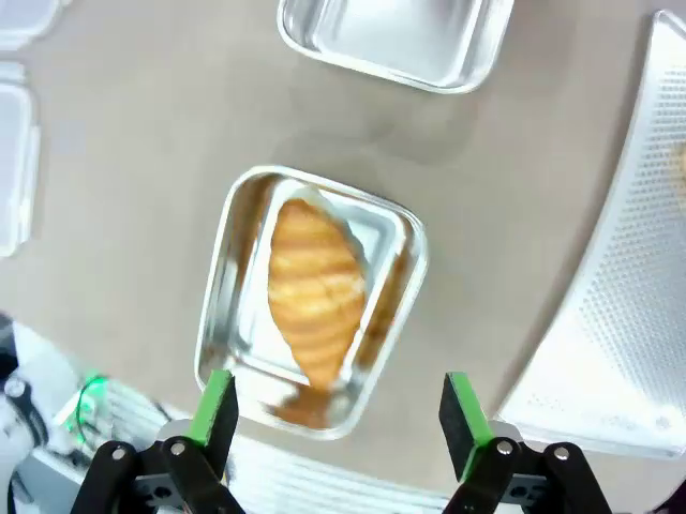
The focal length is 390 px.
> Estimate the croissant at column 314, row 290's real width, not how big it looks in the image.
2.6 inches.
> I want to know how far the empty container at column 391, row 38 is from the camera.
9.2 inches.
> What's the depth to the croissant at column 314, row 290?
10.0 inches.
